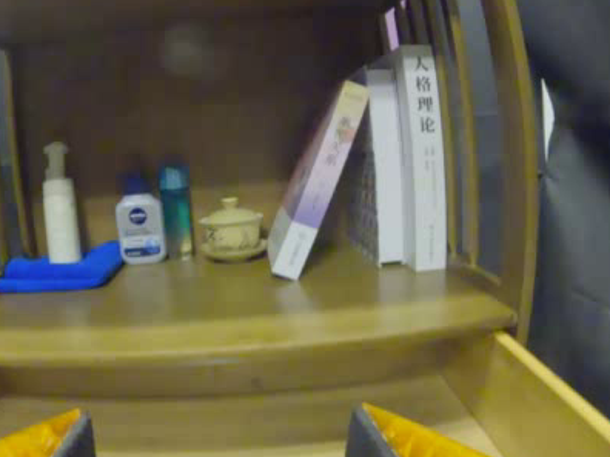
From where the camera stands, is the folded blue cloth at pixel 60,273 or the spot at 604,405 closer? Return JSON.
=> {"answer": "folded blue cloth at pixel 60,273"}
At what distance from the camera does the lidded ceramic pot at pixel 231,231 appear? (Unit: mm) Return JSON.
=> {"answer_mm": 605}
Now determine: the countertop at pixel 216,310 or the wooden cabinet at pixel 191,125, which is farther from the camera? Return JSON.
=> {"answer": "wooden cabinet"}
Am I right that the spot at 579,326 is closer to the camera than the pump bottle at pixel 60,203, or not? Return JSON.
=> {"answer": false}
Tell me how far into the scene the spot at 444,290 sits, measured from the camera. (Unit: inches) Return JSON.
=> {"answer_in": 17.6}
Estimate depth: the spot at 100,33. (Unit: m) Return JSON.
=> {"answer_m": 0.592}
